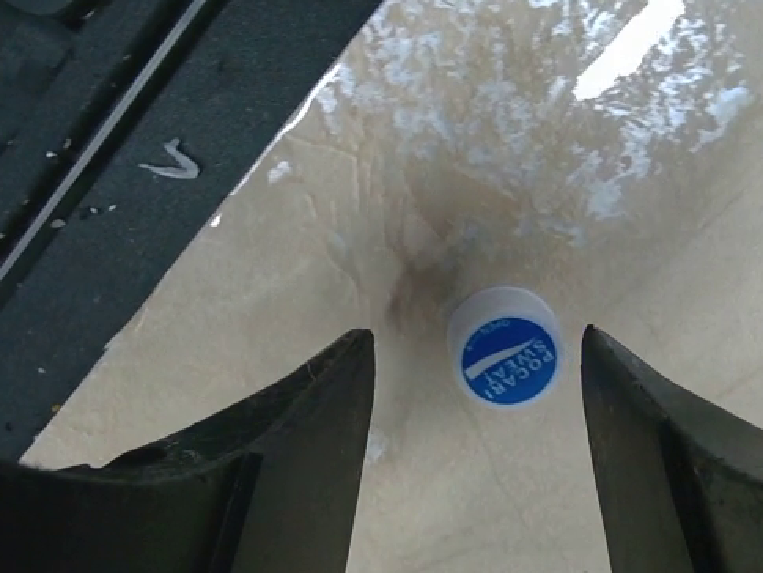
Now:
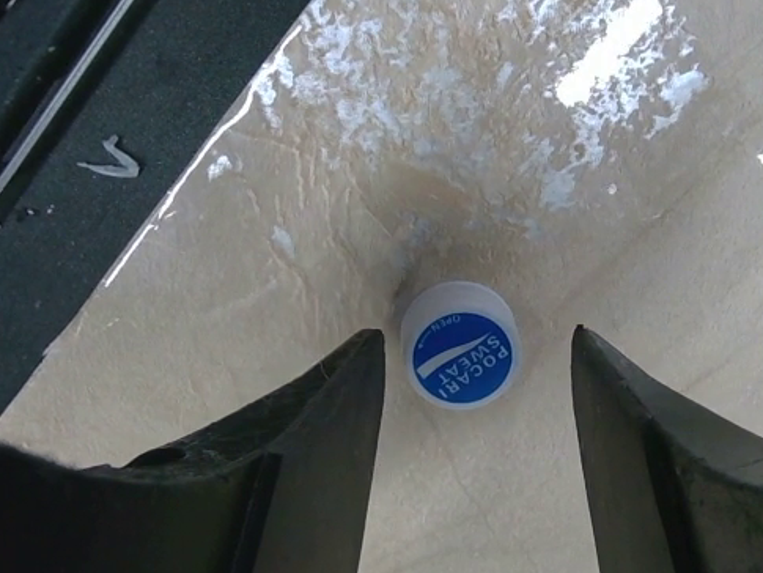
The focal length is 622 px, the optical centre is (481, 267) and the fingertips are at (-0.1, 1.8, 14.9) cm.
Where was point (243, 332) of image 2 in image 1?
[296, 331]
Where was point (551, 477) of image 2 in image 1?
[585, 477]
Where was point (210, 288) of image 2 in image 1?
[265, 288]
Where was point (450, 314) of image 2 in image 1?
[499, 319]
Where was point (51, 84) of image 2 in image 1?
[121, 89]
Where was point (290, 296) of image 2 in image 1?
[343, 298]
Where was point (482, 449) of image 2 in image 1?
[520, 448]
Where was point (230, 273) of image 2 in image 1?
[286, 274]
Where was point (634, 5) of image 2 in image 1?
[685, 22]
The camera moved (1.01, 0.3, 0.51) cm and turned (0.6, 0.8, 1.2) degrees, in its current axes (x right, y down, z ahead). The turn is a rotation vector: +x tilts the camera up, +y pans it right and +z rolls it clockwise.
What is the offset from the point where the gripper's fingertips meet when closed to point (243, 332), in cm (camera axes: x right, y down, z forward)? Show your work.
In image 1: (296, 331)
Lens distortion: small
Corrected for the turn = (296, 331) rotated by (-0.6, -0.8, -1.2) degrees = (288, 342)
Shift in x = 288 − 243 = 45 px
Pixels from centre = 288 − 481 = -193 px
Depth = (focal length × move right − pixels from centre × move ahead) / shift = (622 × 1.01 − (-193) × 0.51) / 45 = (628.22 − (-98.43)) / 45 = 726.65 / 45 = 16.1 cm
Right of the camera = (x − centre x) × depth / focal length = (243 − 481) × 16.1 / 622 = -6.2 cm
Down from the camera = (y − centre y) × depth / focal length = (332 − 267) × 16.1 / 622 = 1.7 cm
Offset = (right, down, depth) − fingertips = (-6.2, 1.7, 16.1) − (-0.1, 1.8, 14.9) = (-6.1, -0.1, 1.2) cm
Between the fingers? no
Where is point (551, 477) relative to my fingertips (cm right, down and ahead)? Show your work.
In image 1: (585, 477)
Lens distortion: small
Corrected for the turn = (585, 477) rotated by (-0.6, -0.8, -1.2) degrees = (581, 482)
Shift in x = 581 − 551 = 30 px
Pixels from centre = 581 − 481 = 100 px
Depth = (focal length × move right − pixels from centre × move ahead) / shift = (622 × 1.01 − 100 × 0.51) / 30 = (628.22 − 51) / 30 = 577.22 / 30 = 19.2 cm
Right of the camera = (x − centre x) × depth / focal length = (551 − 481) × 19.2 / 622 = 2.2 cm
Down from the camera = (y − centre y) × depth / focal length = (477 − 267) × 19.2 / 622 = 6.5 cm
Offset = (right, down, depth) − fingertips = (2.2, 6.5, 19.2) − (-0.1, 1.8, 14.9) = (2.3, 4.7, 4.3) cm
Between the fingers? no
